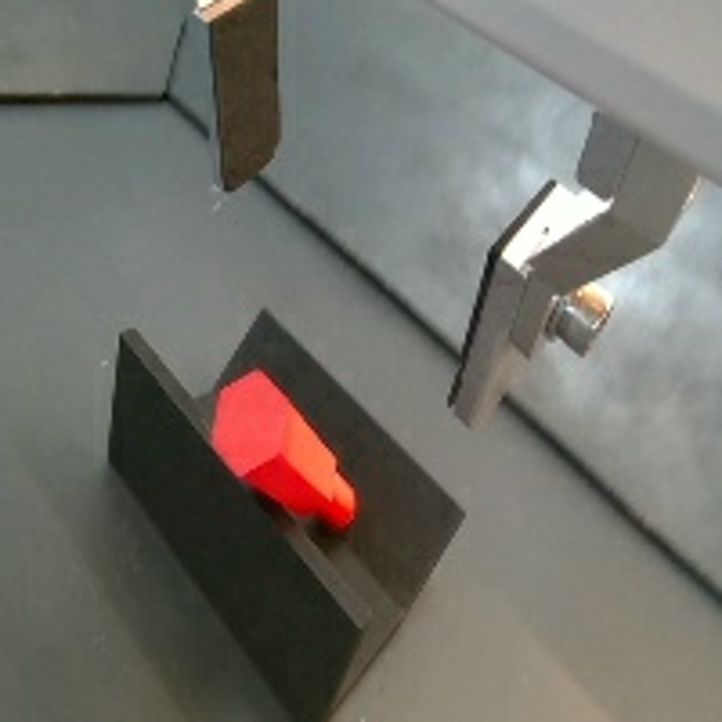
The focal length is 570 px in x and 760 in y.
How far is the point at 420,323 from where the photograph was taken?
400mm

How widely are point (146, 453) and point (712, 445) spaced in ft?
1.037

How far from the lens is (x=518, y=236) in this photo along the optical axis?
10.7 centimetres

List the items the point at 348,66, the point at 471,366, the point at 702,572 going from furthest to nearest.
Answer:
the point at 348,66 → the point at 702,572 → the point at 471,366

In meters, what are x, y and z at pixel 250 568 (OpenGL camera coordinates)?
(-0.037, -0.052, -0.184)

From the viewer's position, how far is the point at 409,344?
383 mm

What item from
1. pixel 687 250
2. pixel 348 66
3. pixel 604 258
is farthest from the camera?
pixel 348 66

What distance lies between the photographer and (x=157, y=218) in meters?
0.368

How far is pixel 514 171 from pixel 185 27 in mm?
318

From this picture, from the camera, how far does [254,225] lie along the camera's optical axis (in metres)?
0.414

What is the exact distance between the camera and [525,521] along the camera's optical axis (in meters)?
0.307

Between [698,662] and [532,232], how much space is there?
0.257 meters

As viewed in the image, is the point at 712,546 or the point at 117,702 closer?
the point at 117,702

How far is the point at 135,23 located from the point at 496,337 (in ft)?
1.568

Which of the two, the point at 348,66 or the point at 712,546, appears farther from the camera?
the point at 348,66

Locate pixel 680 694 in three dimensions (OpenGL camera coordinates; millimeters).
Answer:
(145, -114, -266)

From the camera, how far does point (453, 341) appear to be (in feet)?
1.278

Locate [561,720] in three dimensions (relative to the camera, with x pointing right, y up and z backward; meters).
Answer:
(0.080, -0.108, -0.231)

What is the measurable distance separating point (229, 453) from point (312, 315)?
0.706 feet

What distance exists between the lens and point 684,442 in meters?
0.347

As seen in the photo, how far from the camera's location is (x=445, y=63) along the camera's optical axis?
1.497 feet

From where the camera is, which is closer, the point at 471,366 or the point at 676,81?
the point at 676,81

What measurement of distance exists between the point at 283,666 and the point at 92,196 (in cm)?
27.5
